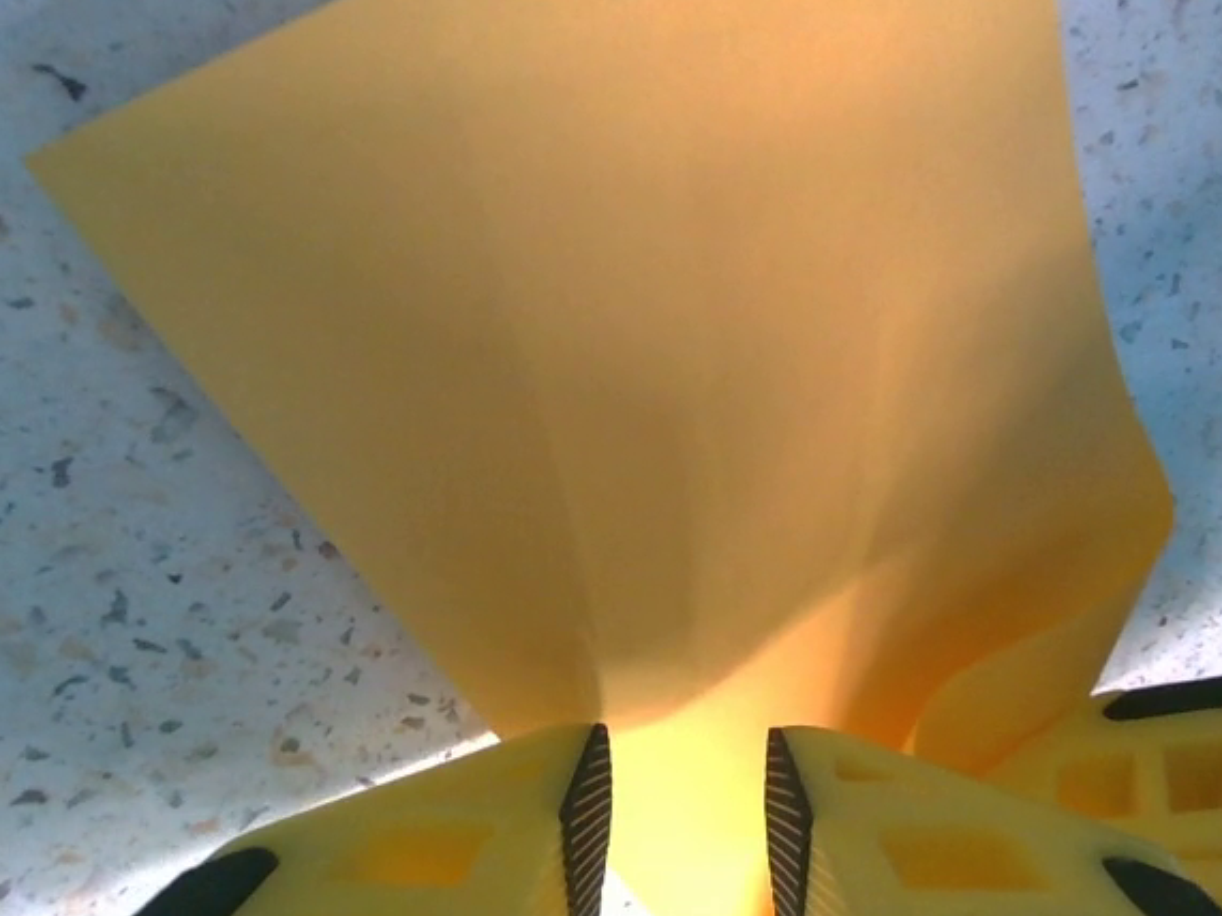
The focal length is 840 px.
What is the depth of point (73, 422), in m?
0.072
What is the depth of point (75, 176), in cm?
6.6
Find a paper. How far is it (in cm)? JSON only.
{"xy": [640, 287], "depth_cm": 8.6}
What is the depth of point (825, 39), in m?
0.086
